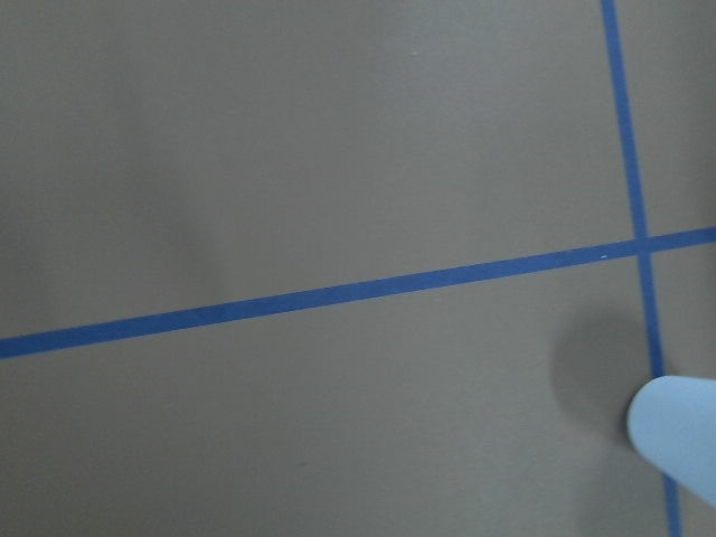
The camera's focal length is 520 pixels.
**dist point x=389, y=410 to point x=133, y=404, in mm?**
It comes to 141 mm.

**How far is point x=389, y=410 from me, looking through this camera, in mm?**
Point x=389, y=410 sits about 303 mm away.

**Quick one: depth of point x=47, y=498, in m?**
I'd estimate 0.270 m.

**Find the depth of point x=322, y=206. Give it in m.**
Its depth is about 0.291 m.

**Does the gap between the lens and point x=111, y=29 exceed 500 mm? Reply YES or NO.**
NO

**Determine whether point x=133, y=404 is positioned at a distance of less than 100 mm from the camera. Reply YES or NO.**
NO

